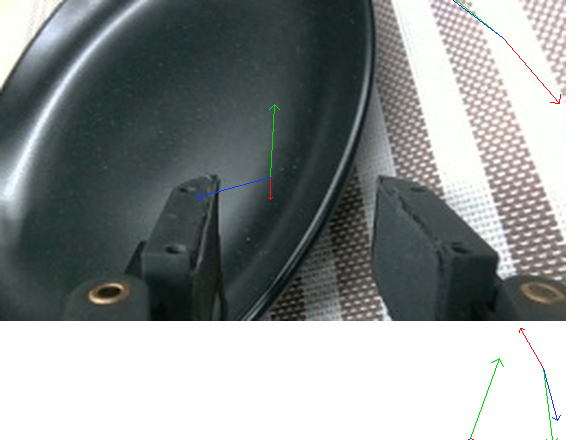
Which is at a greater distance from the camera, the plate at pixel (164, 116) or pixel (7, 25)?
Pixel (7, 25).
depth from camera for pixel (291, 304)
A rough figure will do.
141 mm.
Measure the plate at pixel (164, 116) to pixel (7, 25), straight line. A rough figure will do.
243 mm.
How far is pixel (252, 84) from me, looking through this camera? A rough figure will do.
177 mm.
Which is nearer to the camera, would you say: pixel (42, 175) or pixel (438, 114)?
Pixel (438, 114).
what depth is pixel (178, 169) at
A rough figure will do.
181 mm.
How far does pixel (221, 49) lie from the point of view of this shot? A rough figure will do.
194 mm.
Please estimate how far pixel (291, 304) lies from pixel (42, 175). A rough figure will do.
148 mm.
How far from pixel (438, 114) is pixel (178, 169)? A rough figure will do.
96 mm.
